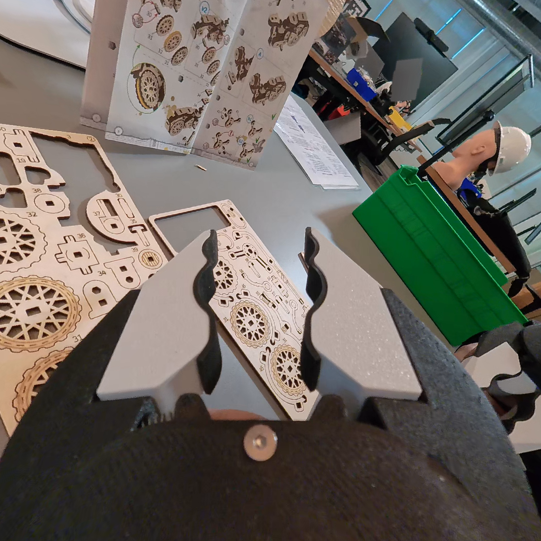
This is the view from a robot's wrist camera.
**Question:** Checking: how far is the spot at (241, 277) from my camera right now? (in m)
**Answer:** 0.208m.

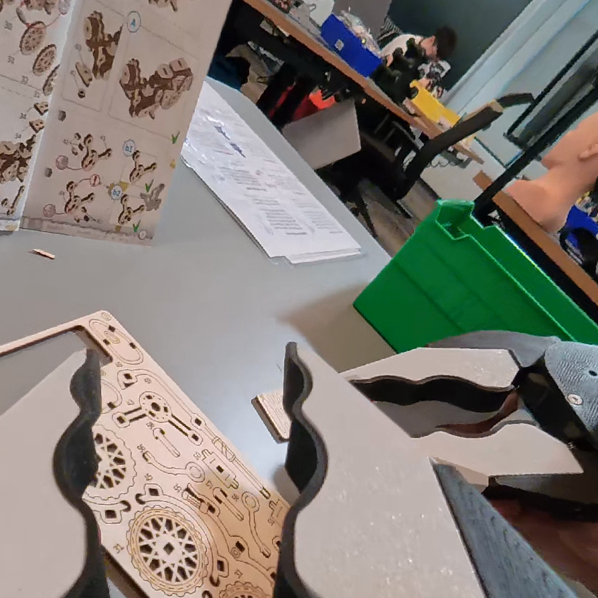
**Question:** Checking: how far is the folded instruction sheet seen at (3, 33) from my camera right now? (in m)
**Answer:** 0.201m.

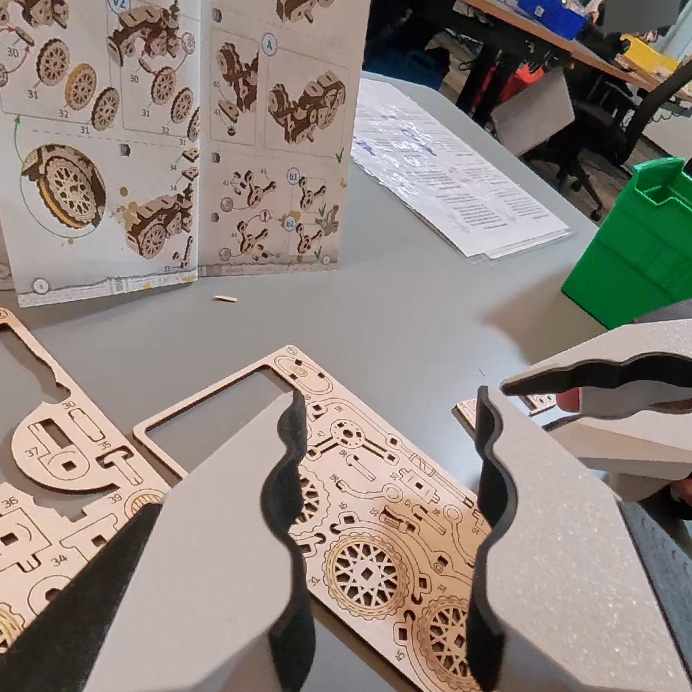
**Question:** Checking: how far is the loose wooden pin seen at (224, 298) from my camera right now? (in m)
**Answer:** 0.265m.

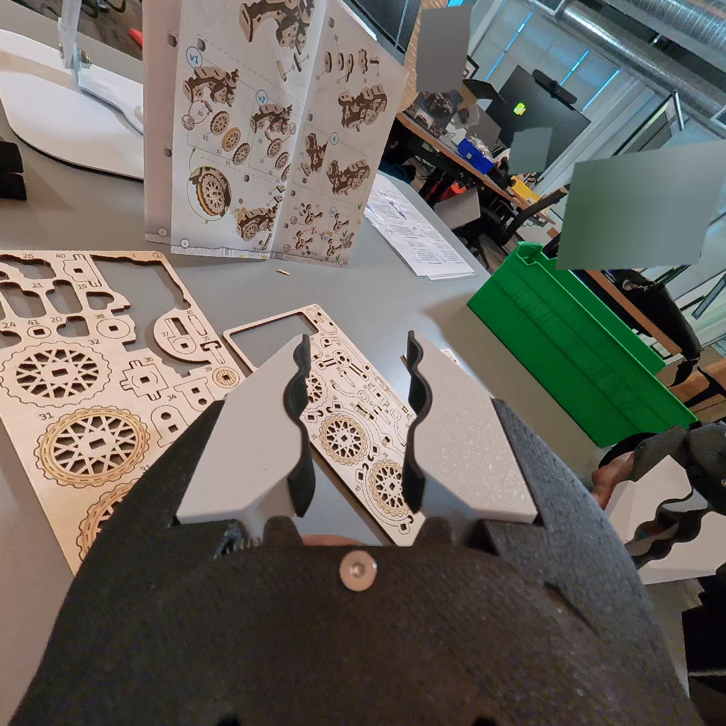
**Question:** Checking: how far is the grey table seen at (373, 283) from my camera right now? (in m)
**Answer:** 0.335m.

